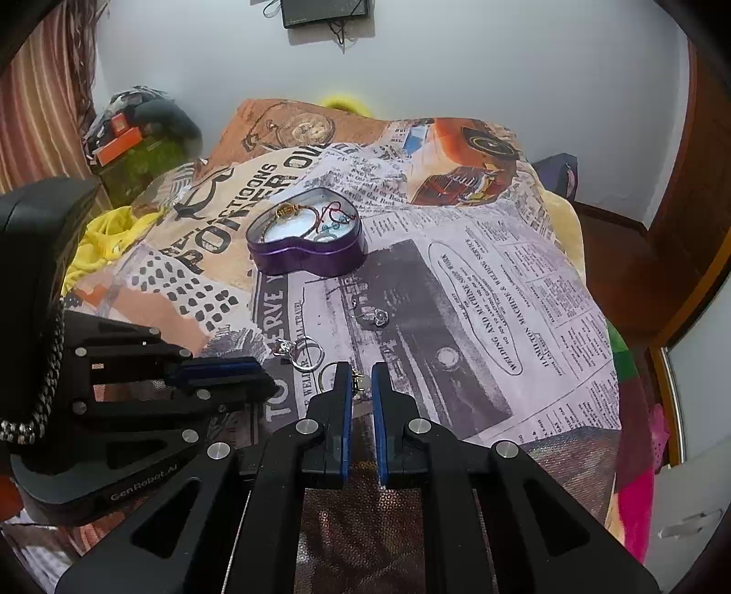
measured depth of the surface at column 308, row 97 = 113.1 cm
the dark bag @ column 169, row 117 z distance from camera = 106.7 cm
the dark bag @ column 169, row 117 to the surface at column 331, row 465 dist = 180.7 cm
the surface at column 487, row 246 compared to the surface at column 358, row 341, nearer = the surface at column 358, row 341
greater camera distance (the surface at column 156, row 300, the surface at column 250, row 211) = the surface at column 250, row 211
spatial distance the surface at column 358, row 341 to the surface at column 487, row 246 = 14.6 cm
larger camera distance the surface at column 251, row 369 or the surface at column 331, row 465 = the surface at column 251, row 369
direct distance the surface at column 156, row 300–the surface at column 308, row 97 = 138.8 cm
